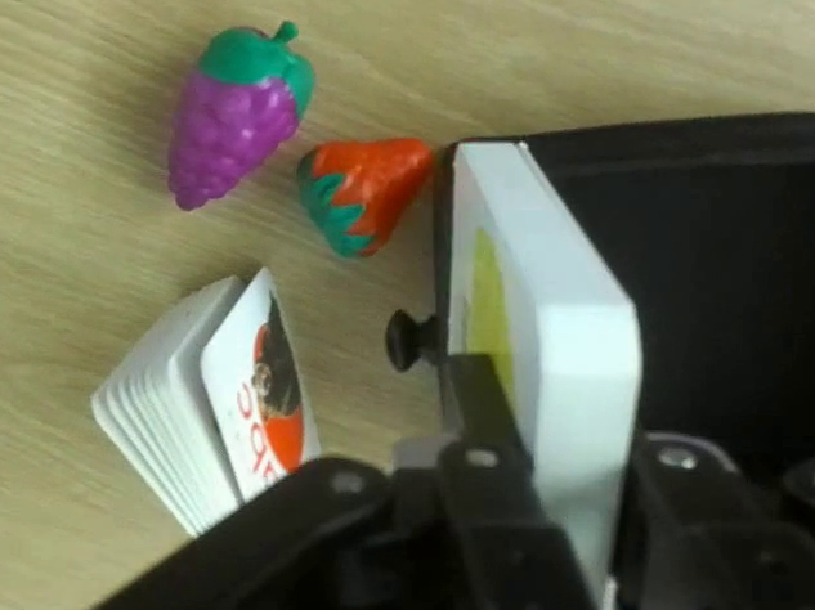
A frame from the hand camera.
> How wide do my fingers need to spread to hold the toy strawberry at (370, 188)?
Looks like 4.4 centimeters.
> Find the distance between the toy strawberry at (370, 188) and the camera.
About 33.9 centimeters.
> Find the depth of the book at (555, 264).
Around 14.8 centimeters.
